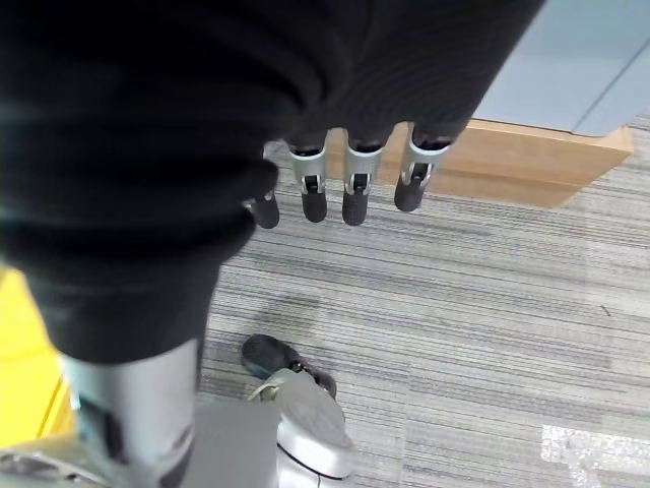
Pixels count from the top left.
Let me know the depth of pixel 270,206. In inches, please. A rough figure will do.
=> Approximately 7 inches.
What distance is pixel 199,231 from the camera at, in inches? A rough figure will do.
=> Approximately 3 inches.
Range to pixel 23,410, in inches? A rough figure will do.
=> Approximately 14 inches.
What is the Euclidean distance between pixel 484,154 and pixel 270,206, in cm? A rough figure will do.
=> Approximately 52 centimeters.
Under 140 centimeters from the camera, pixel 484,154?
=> Yes.
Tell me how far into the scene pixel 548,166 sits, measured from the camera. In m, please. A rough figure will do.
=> Approximately 0.55 meters.
